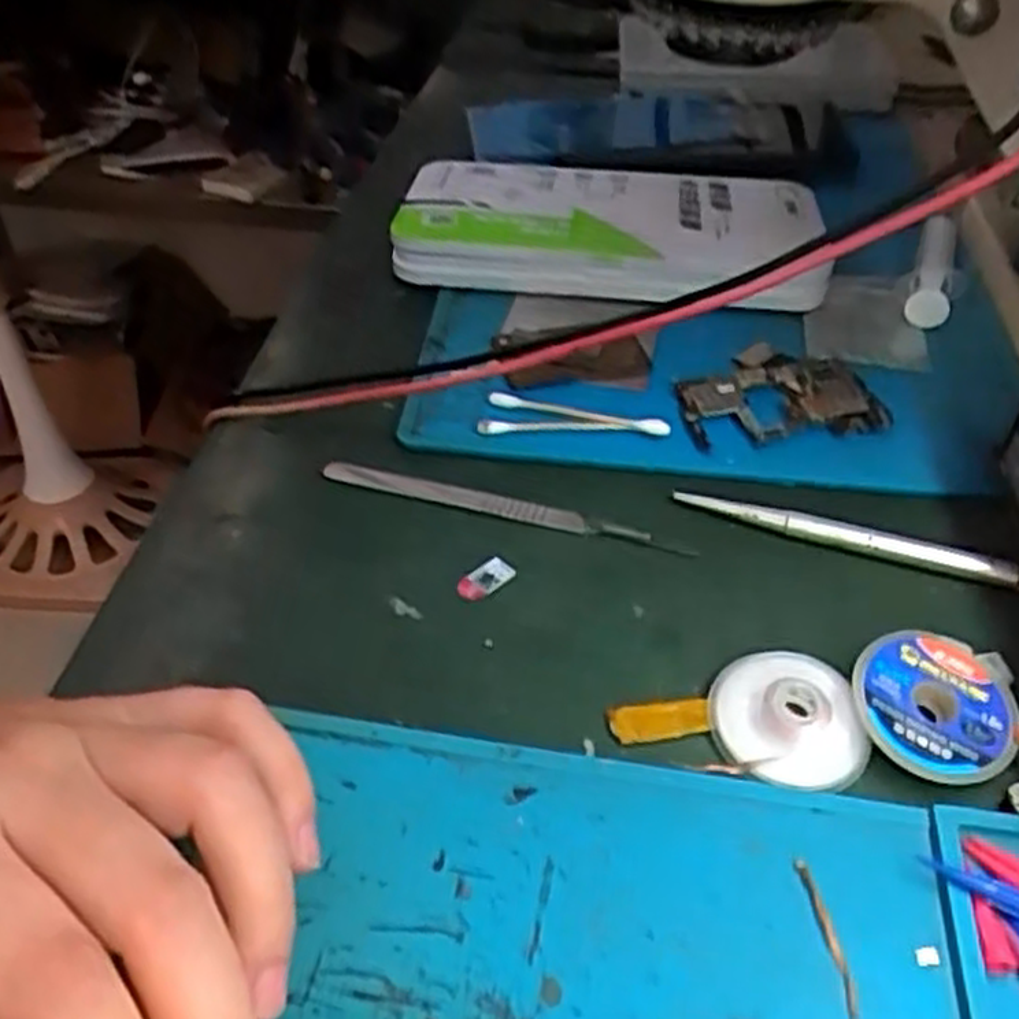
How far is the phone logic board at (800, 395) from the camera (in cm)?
38.3
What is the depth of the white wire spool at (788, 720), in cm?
27.5
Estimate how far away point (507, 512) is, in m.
0.344
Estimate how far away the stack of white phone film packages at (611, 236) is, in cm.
46.3
